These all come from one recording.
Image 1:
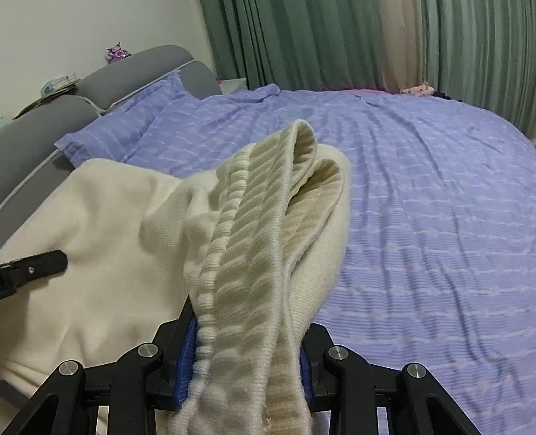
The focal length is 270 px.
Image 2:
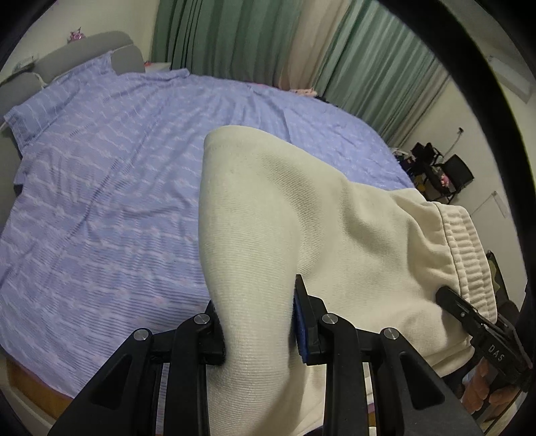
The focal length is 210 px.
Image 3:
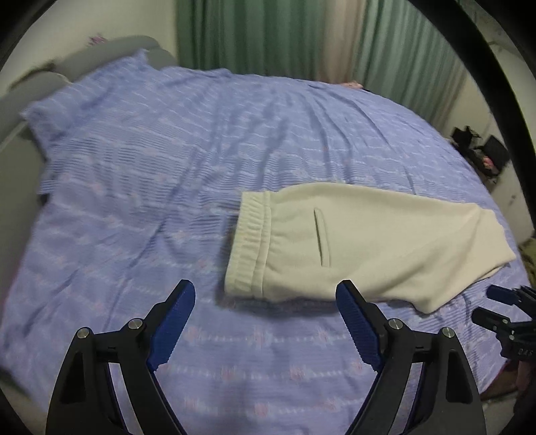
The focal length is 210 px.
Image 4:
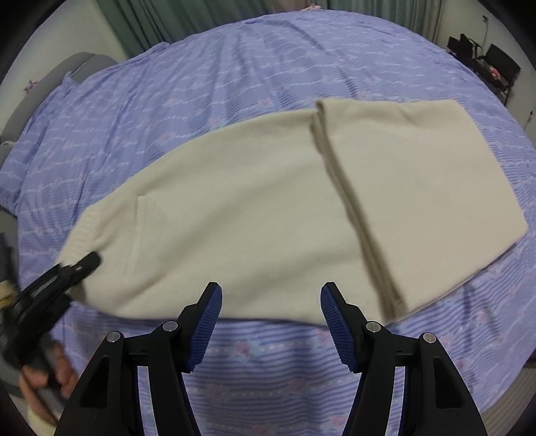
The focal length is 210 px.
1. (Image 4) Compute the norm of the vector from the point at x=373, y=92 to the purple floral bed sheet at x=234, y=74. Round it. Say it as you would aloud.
twenty-six centimetres
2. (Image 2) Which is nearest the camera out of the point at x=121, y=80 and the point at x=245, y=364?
the point at x=245, y=364
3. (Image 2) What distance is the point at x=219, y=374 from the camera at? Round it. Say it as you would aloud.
seven centimetres
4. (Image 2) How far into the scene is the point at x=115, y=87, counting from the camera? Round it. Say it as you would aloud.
fifty-three centimetres
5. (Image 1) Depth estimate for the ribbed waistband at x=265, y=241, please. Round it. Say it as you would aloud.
nine centimetres
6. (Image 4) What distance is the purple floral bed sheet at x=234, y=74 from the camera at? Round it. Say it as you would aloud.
thirty-two centimetres
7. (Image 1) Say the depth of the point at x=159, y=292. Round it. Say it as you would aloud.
sixteen centimetres
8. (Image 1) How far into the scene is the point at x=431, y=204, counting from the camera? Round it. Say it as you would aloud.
sixty-one centimetres
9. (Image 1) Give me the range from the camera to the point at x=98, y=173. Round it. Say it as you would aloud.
twenty-one centimetres
